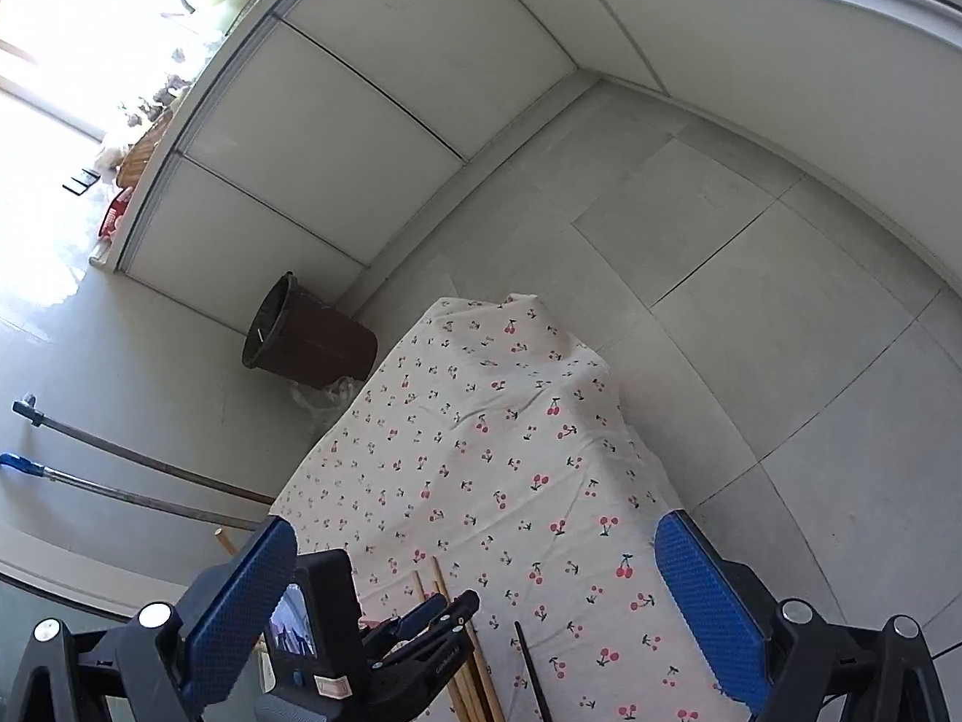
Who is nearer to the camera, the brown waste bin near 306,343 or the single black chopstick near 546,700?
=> Looks like the single black chopstick.
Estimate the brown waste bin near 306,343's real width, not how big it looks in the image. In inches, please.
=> Roughly 8.5 in.
